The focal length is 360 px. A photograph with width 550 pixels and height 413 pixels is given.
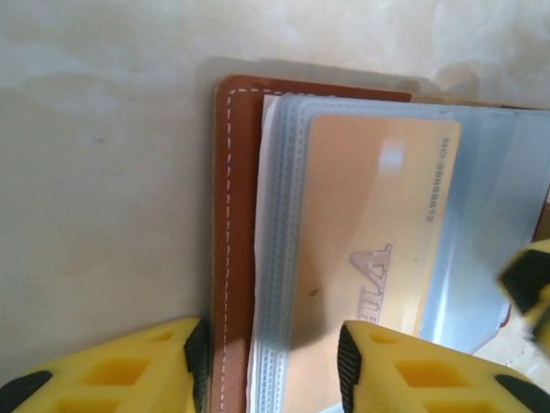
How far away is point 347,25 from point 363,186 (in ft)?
0.131

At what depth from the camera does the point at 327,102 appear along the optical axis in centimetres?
8.1

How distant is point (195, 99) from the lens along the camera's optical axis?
0.075 meters

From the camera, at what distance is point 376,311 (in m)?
0.108

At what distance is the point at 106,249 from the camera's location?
0.246 ft

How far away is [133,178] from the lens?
74 millimetres

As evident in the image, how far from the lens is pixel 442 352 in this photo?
7.2cm

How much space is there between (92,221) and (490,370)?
0.263 feet

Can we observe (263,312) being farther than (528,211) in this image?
No

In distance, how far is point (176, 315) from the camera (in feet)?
0.290

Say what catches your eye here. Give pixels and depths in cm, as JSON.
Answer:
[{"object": "brown card holder", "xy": [233, 210], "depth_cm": 8.0}, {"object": "orange card", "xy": [369, 228], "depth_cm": 9.6}]

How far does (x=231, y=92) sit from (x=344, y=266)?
0.052m

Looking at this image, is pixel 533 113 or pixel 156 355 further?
pixel 533 113

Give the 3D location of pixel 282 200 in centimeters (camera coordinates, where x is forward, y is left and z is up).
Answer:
(8.2, -0.2, 0.1)

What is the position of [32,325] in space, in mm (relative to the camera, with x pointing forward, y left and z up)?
(72, 49, -24)

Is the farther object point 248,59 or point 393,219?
point 393,219

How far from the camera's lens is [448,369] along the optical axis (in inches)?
2.72

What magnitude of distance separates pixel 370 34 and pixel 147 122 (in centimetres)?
6.2
